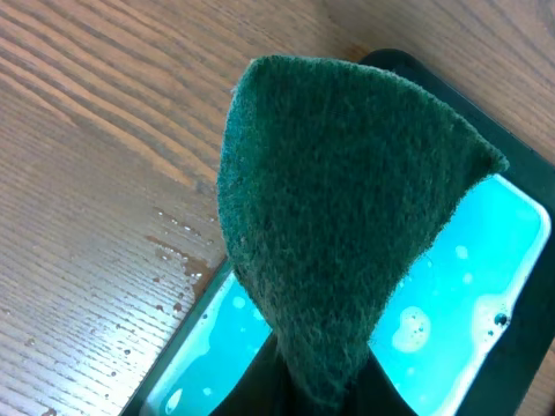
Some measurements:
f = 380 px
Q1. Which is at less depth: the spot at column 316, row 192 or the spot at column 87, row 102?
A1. spot at column 316, row 192

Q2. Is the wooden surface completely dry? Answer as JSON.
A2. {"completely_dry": false}

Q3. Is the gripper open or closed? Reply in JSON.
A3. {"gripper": "closed"}

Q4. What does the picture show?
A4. A gripper holds a dark green scouring pad above a dark tray of bright blue, bubbly liquid on a wet wooden surface.

